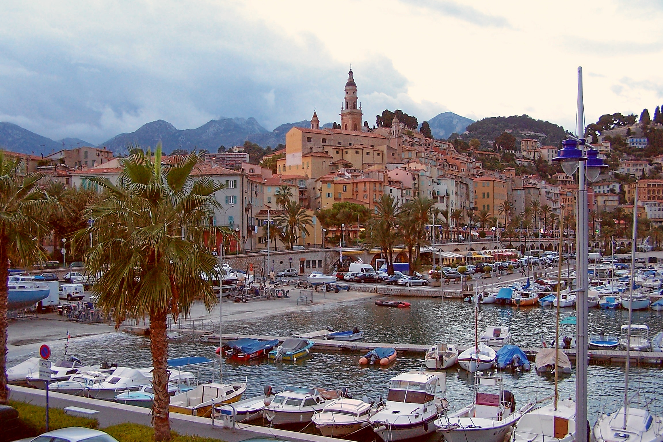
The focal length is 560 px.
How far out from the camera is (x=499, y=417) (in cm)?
1955

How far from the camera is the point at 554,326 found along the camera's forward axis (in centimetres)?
4528

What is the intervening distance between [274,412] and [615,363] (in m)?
21.7

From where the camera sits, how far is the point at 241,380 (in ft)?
92.0

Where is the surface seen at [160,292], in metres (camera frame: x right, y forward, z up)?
(-3.53, 11.52, -1.47)

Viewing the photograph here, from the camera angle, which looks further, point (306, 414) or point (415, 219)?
point (415, 219)

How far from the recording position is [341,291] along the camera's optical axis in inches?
2650

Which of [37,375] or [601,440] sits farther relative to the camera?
[37,375]

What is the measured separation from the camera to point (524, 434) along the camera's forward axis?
1744 cm

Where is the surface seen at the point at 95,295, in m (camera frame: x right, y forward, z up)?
(-5.19, 12.23, -1.63)

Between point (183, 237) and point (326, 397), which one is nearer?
point (183, 237)

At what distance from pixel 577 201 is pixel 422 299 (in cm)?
5370

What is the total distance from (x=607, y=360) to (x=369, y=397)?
1633cm

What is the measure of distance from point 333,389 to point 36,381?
42.9ft

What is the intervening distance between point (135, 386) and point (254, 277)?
138 ft

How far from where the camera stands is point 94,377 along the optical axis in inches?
980

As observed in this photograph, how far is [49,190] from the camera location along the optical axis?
2078 centimetres

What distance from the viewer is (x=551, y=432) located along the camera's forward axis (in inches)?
687

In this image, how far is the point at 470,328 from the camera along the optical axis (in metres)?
43.5

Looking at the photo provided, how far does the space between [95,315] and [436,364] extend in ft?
88.4

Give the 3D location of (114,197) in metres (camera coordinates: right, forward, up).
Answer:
(-4.78, 12.27, 0.52)

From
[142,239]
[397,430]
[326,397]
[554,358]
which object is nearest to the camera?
[142,239]

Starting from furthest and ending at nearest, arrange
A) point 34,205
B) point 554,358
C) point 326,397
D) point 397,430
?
point 554,358 → point 326,397 → point 397,430 → point 34,205
